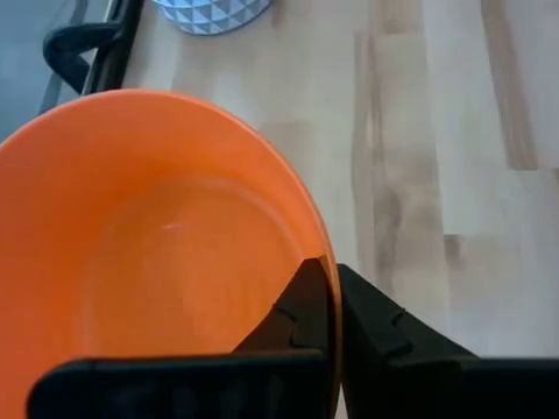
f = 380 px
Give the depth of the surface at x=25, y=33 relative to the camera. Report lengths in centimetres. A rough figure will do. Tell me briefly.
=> From the viewpoint of this photo, the surface at x=25, y=33 is 189 cm away.
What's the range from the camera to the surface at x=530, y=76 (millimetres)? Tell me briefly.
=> The z-distance from the camera to the surface at x=530, y=76 is 251 mm.
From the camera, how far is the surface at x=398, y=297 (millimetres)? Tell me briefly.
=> From where the picture was taken, the surface at x=398, y=297 is about 224 mm away.
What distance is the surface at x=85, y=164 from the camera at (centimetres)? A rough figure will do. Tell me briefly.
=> The camera sees the surface at x=85, y=164 at a depth of 13 cm.
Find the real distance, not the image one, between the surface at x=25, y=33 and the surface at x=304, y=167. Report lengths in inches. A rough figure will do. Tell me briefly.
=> The Euclidean distance from the surface at x=25, y=33 to the surface at x=304, y=167 measures 87 in.
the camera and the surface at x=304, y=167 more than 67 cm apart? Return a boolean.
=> False
